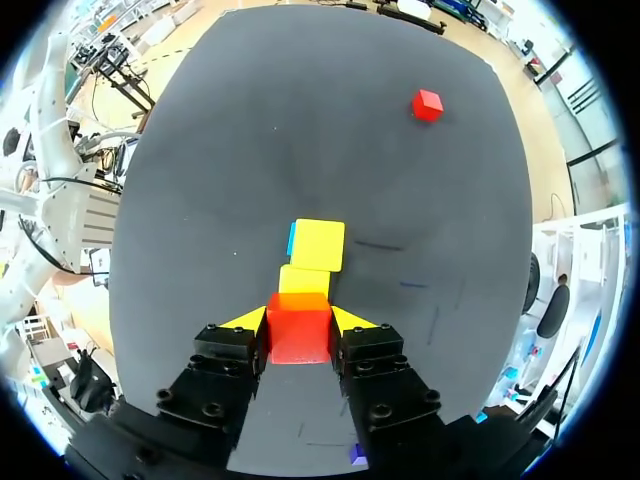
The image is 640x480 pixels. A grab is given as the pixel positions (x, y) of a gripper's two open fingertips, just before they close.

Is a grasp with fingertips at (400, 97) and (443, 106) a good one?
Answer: Yes

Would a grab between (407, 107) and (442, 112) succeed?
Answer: Yes

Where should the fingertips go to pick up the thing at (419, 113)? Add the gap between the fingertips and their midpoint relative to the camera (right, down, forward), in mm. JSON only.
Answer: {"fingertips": [[407, 106], [442, 115]], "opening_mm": 56, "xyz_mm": [159, -164, 214]}

